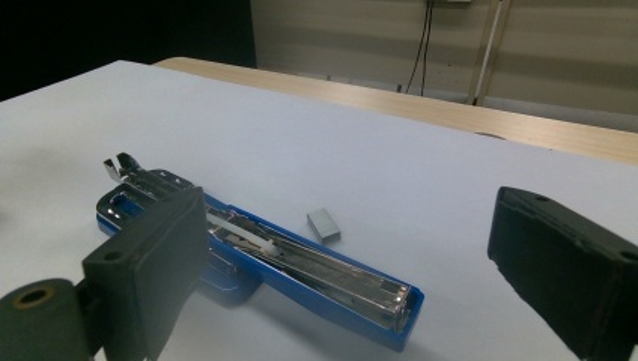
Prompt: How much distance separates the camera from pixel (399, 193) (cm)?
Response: About 23 cm.

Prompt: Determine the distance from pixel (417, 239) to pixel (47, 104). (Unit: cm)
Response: approx 46 cm

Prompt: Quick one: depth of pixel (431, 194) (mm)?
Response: It's roughly 229 mm from the lens.

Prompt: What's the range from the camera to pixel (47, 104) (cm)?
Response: 40 cm or so.

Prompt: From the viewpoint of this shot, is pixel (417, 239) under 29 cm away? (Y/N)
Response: Y.

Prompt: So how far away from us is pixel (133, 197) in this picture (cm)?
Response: About 21 cm.

